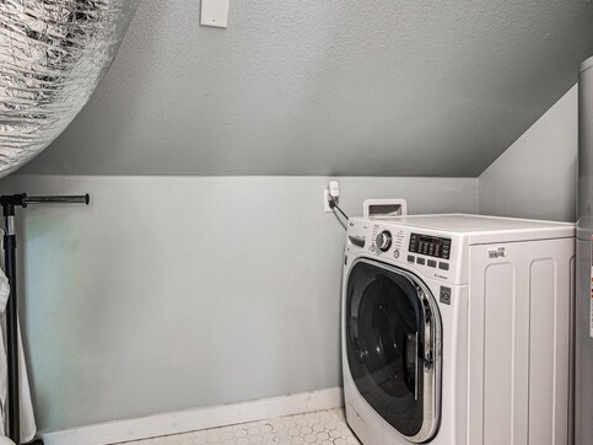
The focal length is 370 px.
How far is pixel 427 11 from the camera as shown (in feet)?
3.64

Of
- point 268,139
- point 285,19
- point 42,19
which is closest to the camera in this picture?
point 42,19

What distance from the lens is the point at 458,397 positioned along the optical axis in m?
1.06

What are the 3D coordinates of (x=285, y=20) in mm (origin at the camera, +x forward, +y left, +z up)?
(1078, 33, 607)

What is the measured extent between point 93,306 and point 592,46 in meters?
2.24

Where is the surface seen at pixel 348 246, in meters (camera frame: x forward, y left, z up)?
(1.61, -0.23, -0.10)

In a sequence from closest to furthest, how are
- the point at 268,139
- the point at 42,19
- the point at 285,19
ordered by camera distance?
the point at 42,19 < the point at 285,19 < the point at 268,139

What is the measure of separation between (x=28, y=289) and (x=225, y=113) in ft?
3.49

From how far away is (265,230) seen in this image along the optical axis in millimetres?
1749

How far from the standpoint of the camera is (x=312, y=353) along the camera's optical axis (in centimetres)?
184

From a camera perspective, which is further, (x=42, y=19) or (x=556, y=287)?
(x=556, y=287)

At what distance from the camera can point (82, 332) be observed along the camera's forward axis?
1581 mm

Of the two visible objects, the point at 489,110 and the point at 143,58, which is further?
the point at 489,110

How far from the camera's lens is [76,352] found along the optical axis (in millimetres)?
1583

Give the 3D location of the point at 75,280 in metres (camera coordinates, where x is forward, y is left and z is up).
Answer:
(1.56, 0.92, -0.24)

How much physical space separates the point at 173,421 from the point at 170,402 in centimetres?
8

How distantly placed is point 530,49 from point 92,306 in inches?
79.0

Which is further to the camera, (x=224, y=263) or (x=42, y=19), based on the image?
(x=224, y=263)

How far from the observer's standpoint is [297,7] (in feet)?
3.45

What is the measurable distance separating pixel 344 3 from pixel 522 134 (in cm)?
122

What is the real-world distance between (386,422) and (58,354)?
4.40ft

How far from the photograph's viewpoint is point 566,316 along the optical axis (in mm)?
1185

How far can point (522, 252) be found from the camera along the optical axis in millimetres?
1118
